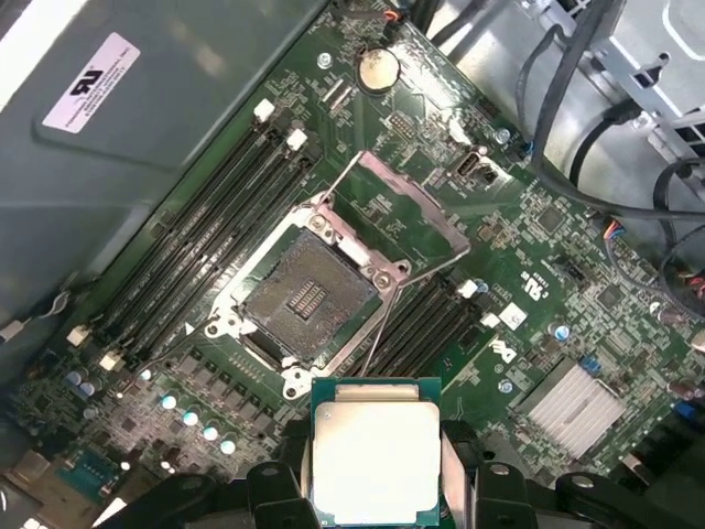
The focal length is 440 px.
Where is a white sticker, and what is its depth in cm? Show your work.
Position in the image: (105, 81)
Opposite edges: (58, 129), (127, 41)
Size in pixels = sqrt((127 - 58)^2 + (129 - 41)^2) = 112 px
True size ≈ 3.1 cm
Distance = focal length * true size / size in pixels = 440 * 3.1 / 112 = 12.2 cm
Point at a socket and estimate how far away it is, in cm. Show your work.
Position in the image: (306, 301)
Opposite edges: (255, 358), (358, 238)
Size in pixels = sqrt((358 - 255)^2 + (358 - 238)^2) = 158 px
True size ≈ 8.6 cm
Distance = focal length * true size / size in pixels = 440 * 8.6 / 158 = 23.9 cm
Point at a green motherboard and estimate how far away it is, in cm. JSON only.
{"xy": [529, 266], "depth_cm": 24.5}
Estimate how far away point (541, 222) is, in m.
0.242
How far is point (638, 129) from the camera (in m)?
0.250
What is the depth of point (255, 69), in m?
0.210
